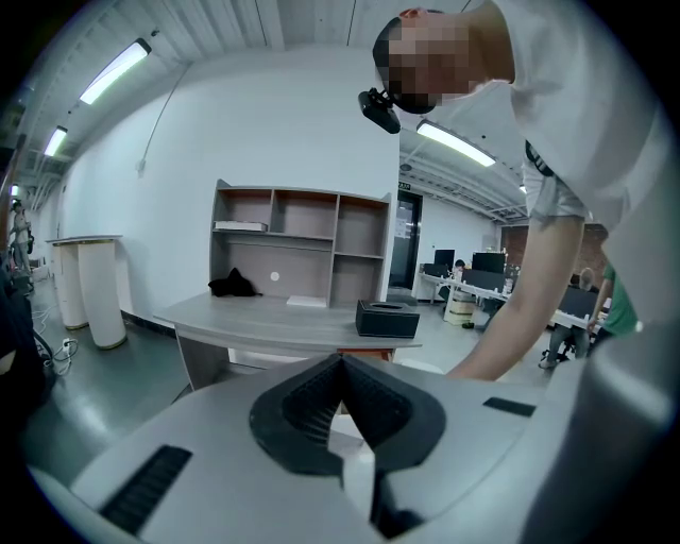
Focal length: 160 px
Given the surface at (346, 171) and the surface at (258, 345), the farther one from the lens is the surface at (346, 171).
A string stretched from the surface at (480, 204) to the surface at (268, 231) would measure 546 centimeters.
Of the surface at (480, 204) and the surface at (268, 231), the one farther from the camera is the surface at (480, 204).
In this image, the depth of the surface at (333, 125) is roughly 79 centimeters.
